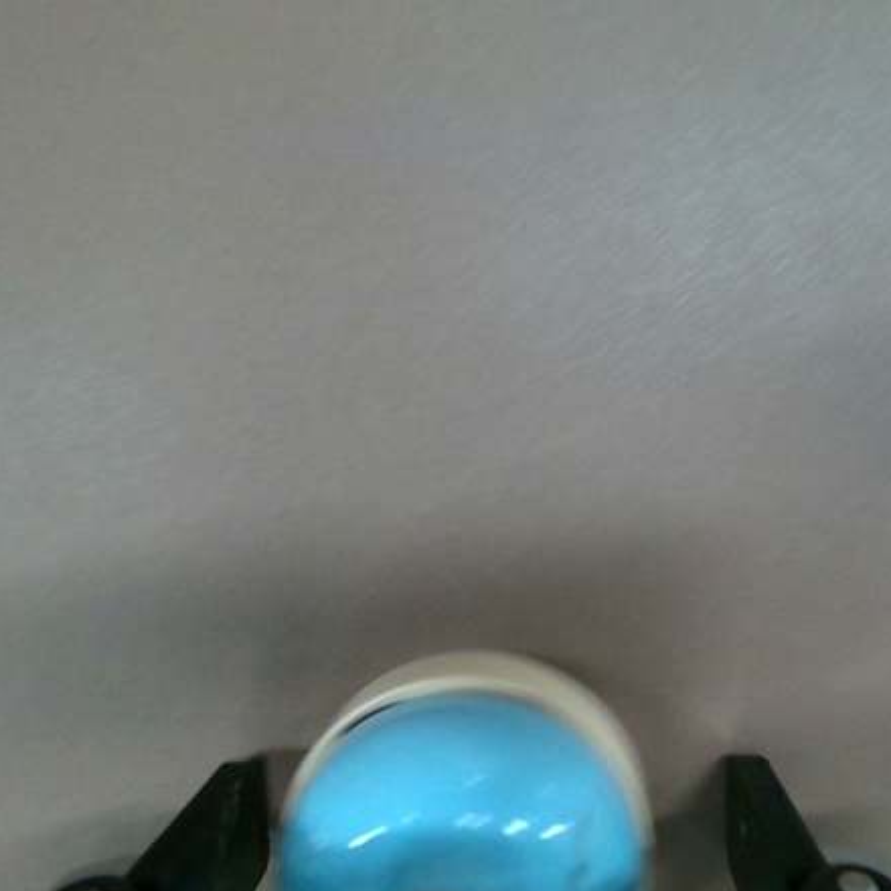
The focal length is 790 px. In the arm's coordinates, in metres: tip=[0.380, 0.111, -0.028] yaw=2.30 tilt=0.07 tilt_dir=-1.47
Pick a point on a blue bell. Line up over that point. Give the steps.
Blue bell: at (464, 839)
Where the gripper would land: (495, 774)
Offset right in the picture ≈ 0.003 m
Offset up in the picture ≈ 0.015 m (measured parallel to the ground, though from here the point appears below the landing spot)
Picture right, in the arm's axes = (cos(yaw), sin(yaw)) = (cos(2.30), sin(2.30)) = (-0.666, 0.746)
Picture up, in the arm's axes = (-sin(yaw), cos(yaw)) = (-0.746, -0.666)
Move = offset right × picture right + offset up × picture up = 0.003 × (-0.666, 0.746) + 0.015 × (-0.746, -0.666) = (-0.013, -0.008) m
Goal = tip + move = (0.380, 0.111) + (-0.013, -0.008) = (0.367, 0.103) m
Length of the move = √((-0.013)² + (-0.008)²) = 0.015 m
Lined up before moving (within 0.02 m)? 0.015 < 0.02, so yes
